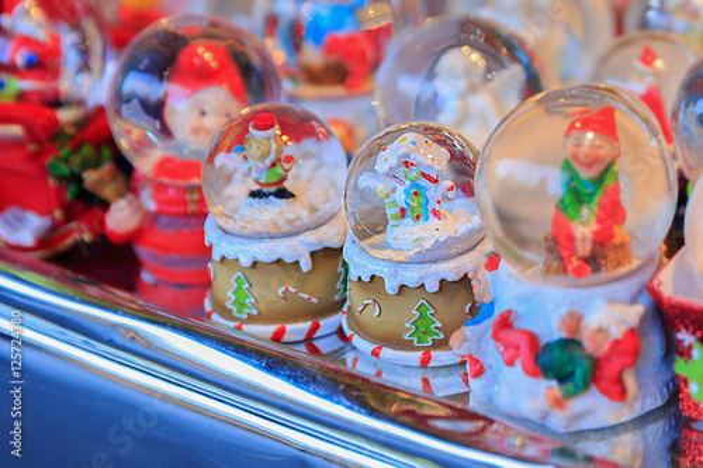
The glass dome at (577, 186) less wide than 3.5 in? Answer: Yes
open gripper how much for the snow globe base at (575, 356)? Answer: 2 in
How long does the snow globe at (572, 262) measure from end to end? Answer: 3 in
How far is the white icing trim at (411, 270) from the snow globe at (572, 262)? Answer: 2 in
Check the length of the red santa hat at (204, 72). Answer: 1 in
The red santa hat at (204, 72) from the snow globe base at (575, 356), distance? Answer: 7 in
